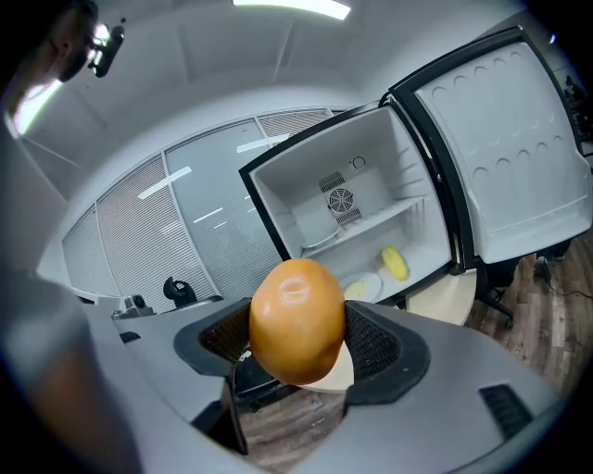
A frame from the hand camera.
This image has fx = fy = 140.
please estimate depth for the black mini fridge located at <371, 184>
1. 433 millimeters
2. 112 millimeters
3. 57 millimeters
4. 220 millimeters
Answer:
1
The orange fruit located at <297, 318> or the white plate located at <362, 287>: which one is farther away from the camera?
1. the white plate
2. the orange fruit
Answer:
1
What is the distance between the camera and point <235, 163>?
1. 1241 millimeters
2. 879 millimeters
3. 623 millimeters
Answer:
1
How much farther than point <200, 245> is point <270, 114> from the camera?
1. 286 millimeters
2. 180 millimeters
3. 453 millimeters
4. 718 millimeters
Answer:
1
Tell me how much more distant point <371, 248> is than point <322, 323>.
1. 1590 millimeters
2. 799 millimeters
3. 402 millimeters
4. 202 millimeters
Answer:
3
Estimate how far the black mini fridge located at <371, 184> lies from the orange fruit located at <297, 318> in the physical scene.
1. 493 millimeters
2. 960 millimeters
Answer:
1
